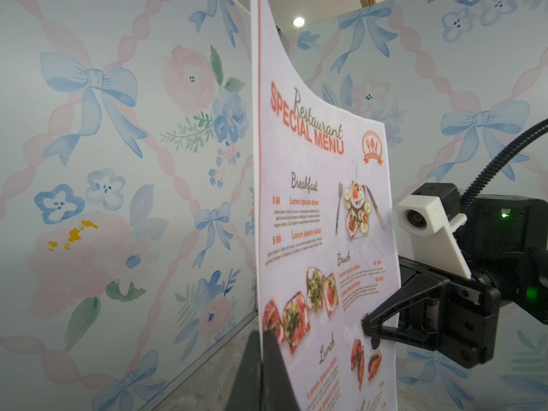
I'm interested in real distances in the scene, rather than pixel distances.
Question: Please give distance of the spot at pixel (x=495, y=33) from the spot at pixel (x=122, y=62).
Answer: Approx. 75.7 cm

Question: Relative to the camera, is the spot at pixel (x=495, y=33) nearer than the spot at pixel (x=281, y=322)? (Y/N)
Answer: N

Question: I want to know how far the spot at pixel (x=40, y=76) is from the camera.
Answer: Approx. 32.1 cm

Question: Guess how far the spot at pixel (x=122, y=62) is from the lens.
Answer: Approx. 41.0 cm

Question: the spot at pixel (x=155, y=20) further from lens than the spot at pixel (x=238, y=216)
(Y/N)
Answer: N

